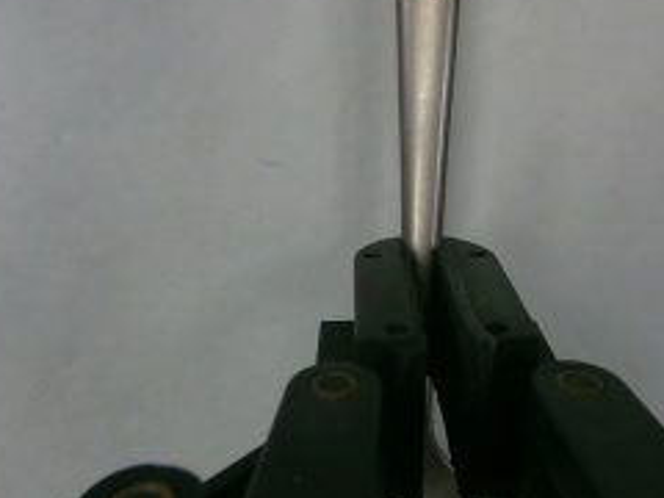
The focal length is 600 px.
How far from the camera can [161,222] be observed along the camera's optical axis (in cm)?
11.8

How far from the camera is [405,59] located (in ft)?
0.334

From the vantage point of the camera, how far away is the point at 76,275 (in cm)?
12.0

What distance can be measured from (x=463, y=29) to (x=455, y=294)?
5.6cm

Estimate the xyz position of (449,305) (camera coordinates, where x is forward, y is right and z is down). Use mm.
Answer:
(84, 17, 8)

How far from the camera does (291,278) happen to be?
11.7cm

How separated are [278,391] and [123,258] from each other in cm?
4.0

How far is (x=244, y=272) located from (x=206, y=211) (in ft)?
0.046

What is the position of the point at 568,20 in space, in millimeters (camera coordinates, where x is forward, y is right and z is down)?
(112, 45, -44)

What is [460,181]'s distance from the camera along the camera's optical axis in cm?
10.9

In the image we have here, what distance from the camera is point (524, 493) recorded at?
70 mm

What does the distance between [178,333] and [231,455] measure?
26 millimetres

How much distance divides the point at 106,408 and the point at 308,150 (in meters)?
0.064

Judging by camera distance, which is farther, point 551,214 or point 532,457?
point 551,214

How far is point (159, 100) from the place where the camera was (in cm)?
11.8

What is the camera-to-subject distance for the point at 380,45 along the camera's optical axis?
114mm

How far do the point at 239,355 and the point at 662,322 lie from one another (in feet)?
0.271

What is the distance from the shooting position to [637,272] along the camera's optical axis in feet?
0.368

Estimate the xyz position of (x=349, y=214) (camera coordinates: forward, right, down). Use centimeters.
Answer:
(11.6, 0.4, -0.7)

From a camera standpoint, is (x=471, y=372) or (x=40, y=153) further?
(x=40, y=153)
